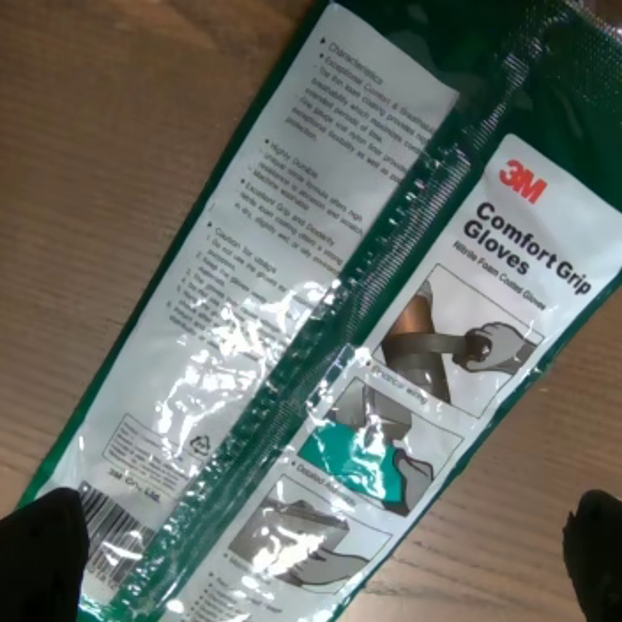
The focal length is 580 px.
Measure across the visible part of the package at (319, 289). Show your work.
Real size: about 13.8 cm
Edges: (205, 190), (487, 434)
Size in the image = sqrt((487 - 205)^2 + (434 - 190)^2) = 373 px
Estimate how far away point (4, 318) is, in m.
0.217
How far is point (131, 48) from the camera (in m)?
0.189
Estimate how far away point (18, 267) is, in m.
0.212
